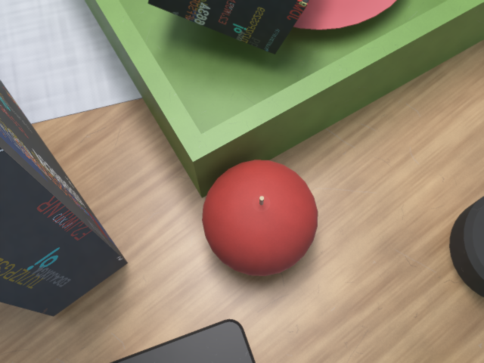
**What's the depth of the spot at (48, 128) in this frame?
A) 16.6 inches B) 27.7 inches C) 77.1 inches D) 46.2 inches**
A

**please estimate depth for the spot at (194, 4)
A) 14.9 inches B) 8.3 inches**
A

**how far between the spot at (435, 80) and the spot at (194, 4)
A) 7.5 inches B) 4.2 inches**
A

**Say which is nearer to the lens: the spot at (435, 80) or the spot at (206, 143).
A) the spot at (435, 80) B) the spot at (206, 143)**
B

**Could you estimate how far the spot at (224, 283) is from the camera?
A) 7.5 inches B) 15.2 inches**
B

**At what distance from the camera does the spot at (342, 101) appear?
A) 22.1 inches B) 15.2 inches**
B

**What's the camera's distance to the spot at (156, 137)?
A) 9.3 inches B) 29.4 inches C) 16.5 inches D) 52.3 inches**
C

